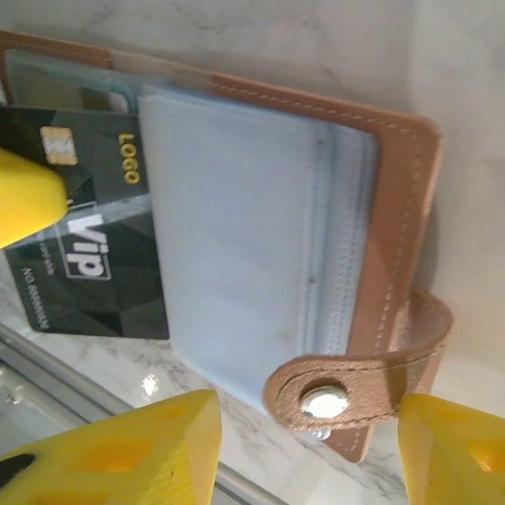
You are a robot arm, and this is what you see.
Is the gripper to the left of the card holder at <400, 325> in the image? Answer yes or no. yes
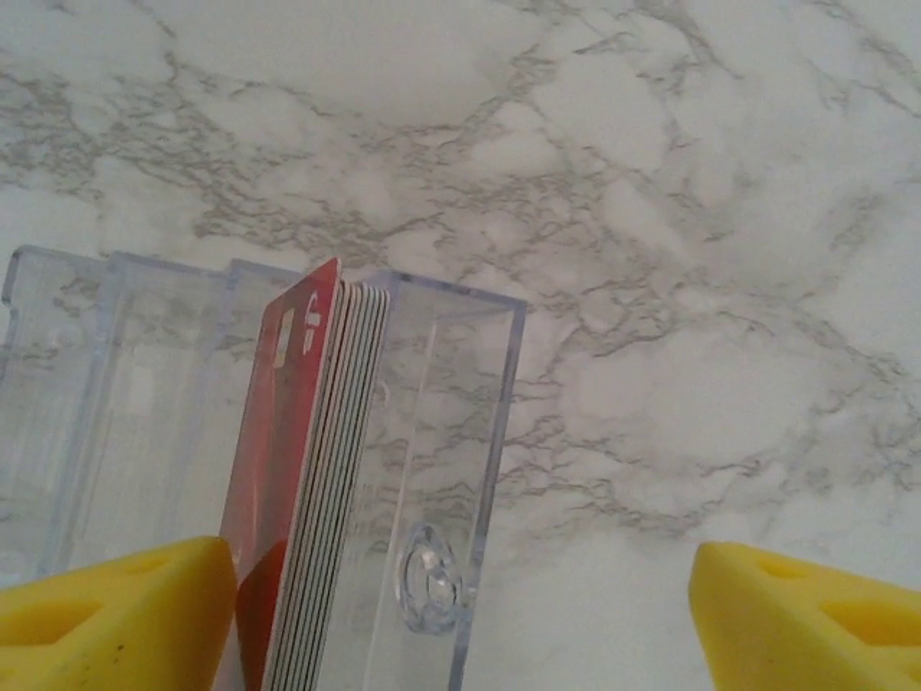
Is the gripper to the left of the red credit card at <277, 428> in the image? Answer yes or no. no
